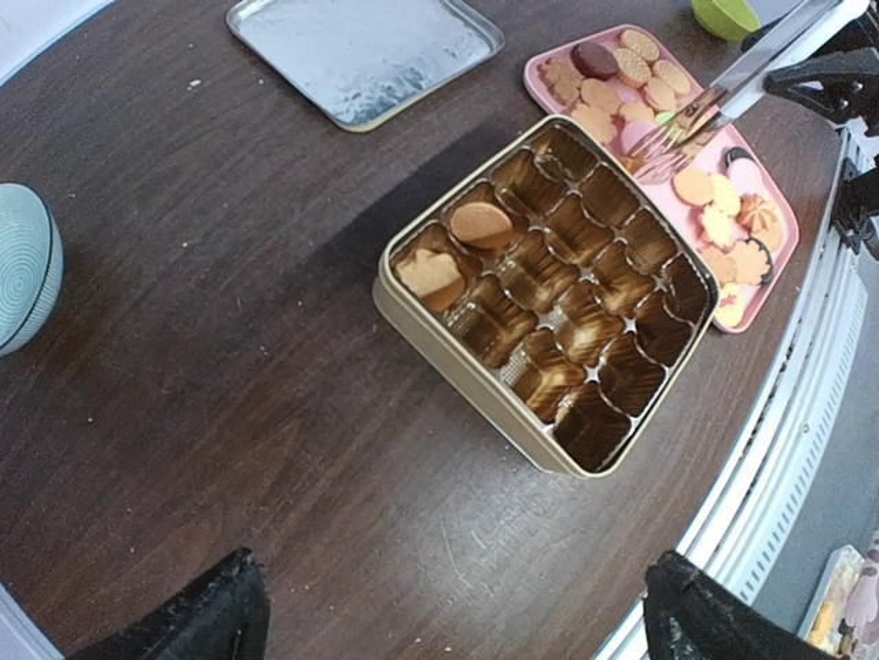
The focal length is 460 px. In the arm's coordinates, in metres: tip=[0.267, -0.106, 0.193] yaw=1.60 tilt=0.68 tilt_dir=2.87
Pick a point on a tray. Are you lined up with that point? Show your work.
Tray: pixel (572, 323)
Going straight down, the gripper lands at: (386, 495)
Error right in the image ≈ 0.119 m
Error up in the image ≈ 0.111 m
Image right, in the arm's axes = (cos(yaw), sin(yaw)) = (cos(1.60), sin(1.60)) = (-0.029, 1.000)
Image up, in the arm's axes = (-sin(yaw), cos(yaw)) = (-1.000, -0.029)
Move = error right × image right + error up × image up = 0.119 × (-0.029, 1.000) + 0.111 × (-1.000, -0.029) = (-0.114, 0.116) m
Goal = tip + move = (0.267, -0.106) + (-0.114, 0.116) = (0.153, 0.010) m
Length of the move = √((-0.114)² + 0.116²) = 0.163 m
Lined up (within 0.02 m)? 0.163 ≥ 0.02, so no
